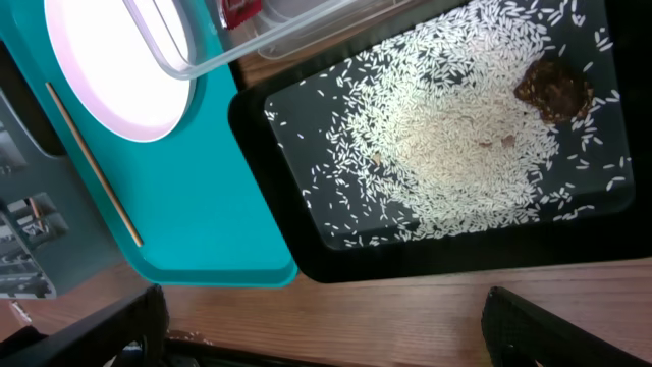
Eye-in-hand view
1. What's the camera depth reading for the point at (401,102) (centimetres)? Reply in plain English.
In camera coordinates, the point at (401,102) has a depth of 25.1 centimetres.
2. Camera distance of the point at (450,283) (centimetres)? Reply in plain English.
The range from the camera to the point at (450,283) is 30.1 centimetres.
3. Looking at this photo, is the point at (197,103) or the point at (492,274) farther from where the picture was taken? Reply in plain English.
Between the point at (197,103) and the point at (492,274), the object deeper in the scene is the point at (197,103).
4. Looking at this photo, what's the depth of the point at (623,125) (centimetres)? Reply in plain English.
Seen from the camera, the point at (623,125) lies at a depth of 20.5 centimetres.
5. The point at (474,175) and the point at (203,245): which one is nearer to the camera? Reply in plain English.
Between the point at (474,175) and the point at (203,245), the one more in the foreground is the point at (474,175).
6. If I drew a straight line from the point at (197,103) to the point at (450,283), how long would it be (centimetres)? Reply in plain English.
The vector from the point at (197,103) to the point at (450,283) has a length of 30.0 centimetres.
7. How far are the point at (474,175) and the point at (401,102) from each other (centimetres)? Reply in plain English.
distance from the point at (474,175) to the point at (401,102) is roughly 7.9 centimetres
